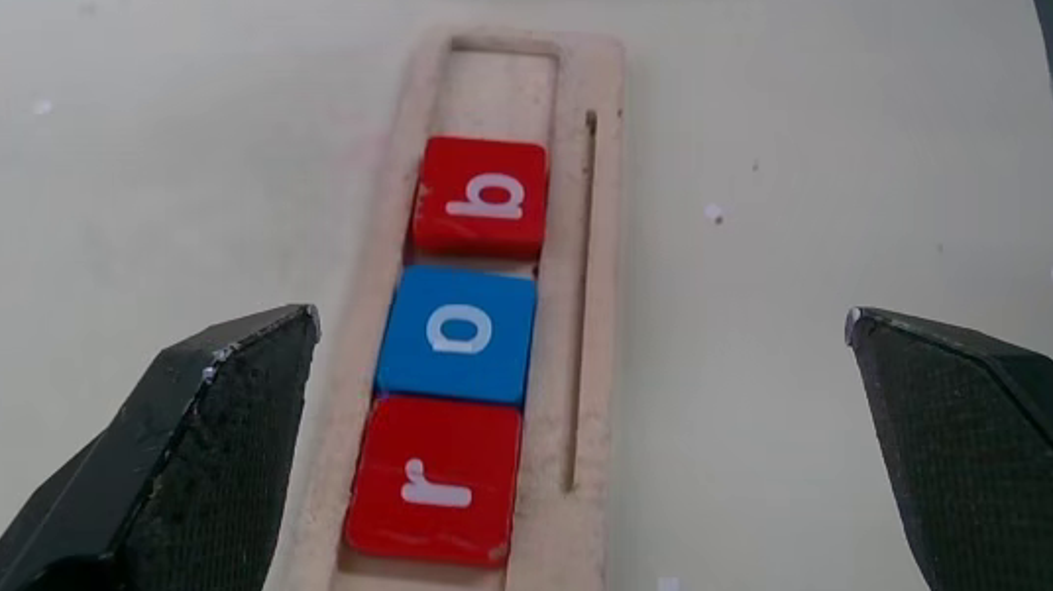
Prompt: need width of the blue block @ (460,322)
Response: 31 mm

Prompt: how far away is the blue block @ (460,322) from the wooden tray @ (486,81)
Response: 79 mm

Prompt: Nearer to camera: the wooden tray, or the blue block @ (460,322)?
Response: the blue block

